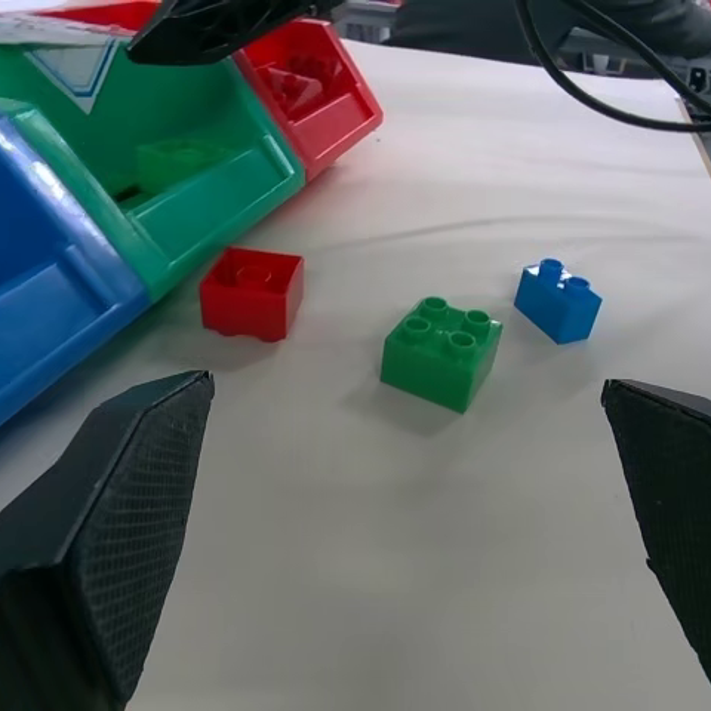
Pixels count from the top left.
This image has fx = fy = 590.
Q1. Can you tell me if the small blue block at (557, 299) is right or left of the red block at (252, 292) in this shot?
A1. right

Q2. To get to the green block at (439, 354), must the small blue block at (557, 299) move right or left in the picture?
A2. left

Q3. Considering only width, is the small blue block at (557, 299) too wide to pass between fingers opened to 5.2 cm?
A3. no

